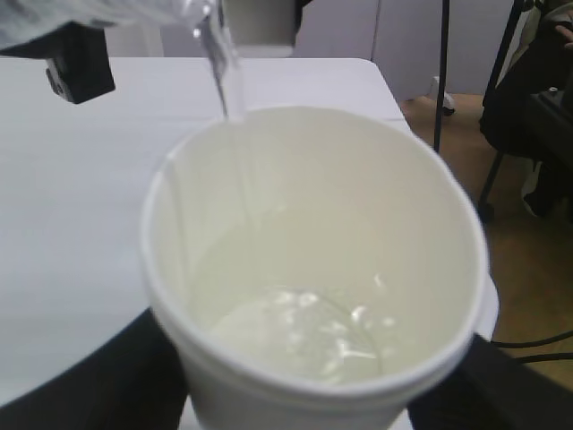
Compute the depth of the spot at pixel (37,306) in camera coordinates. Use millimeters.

The camera is 240 millimeters from the spot at pixel (37,306).

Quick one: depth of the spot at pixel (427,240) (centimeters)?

About 10.6 centimeters.

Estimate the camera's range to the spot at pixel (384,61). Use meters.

It's roughly 1.570 meters from the lens.

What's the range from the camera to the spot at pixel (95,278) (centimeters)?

I'd estimate 25.6 centimeters.

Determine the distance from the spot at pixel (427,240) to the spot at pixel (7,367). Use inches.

8.2 inches

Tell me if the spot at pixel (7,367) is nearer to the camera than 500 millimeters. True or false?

true

